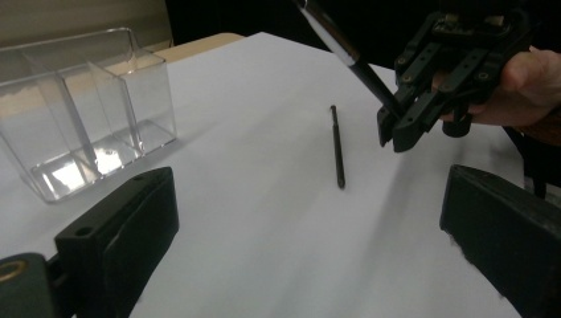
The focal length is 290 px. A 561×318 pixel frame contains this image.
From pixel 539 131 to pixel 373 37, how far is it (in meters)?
0.797

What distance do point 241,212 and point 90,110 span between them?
0.141 metres

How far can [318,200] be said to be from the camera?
0.258 meters

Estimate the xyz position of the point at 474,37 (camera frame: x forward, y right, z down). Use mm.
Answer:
(198, 135, -84)

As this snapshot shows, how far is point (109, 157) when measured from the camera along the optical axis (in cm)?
25.0

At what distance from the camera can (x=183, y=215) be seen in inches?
9.16

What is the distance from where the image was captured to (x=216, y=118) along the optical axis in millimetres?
347

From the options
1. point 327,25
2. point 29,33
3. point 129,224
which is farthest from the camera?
point 29,33

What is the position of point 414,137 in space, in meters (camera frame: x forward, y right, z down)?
(0.178, 0.083, -0.014)

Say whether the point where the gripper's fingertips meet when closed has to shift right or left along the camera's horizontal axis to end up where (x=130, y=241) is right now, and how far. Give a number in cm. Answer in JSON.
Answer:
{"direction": "left", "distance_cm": 4.5}

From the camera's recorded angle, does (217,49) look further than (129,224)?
Yes

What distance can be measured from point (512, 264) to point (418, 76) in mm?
167

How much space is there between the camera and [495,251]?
0.231 ft

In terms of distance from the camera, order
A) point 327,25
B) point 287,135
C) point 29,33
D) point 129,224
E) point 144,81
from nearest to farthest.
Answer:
point 129,224
point 327,25
point 144,81
point 287,135
point 29,33

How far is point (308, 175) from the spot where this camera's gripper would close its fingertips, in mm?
170

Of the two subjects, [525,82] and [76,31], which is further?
[76,31]

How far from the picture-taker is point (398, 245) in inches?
8.95

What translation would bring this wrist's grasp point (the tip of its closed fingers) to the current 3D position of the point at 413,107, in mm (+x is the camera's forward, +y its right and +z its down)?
(67, 74, -40)

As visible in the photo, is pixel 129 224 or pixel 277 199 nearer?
pixel 129 224

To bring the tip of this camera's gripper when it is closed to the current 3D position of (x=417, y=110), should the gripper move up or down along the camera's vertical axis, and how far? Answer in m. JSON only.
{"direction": "up", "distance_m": 0.038}

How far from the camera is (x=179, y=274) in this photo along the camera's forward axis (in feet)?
0.636

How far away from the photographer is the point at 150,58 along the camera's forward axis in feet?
0.863

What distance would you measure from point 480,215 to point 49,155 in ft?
0.853

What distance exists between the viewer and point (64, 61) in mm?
236

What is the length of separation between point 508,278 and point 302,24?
118.9 centimetres

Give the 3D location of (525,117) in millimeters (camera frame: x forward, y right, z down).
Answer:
(251, 216, -37)

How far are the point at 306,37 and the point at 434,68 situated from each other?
100.5cm
